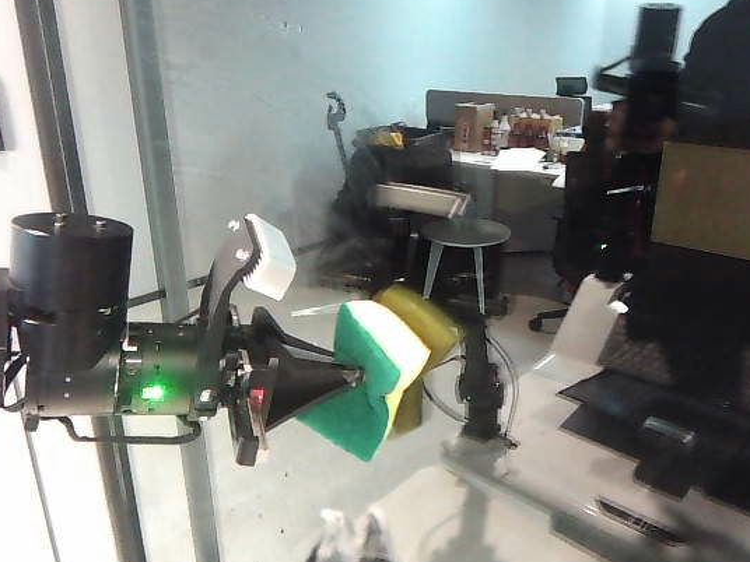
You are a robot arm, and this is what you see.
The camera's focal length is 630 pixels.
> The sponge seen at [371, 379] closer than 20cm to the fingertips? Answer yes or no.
no
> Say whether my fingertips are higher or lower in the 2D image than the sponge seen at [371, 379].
lower
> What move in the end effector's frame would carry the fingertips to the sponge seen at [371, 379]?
2.9cm to the left; 21.5cm down; 27.2cm forward
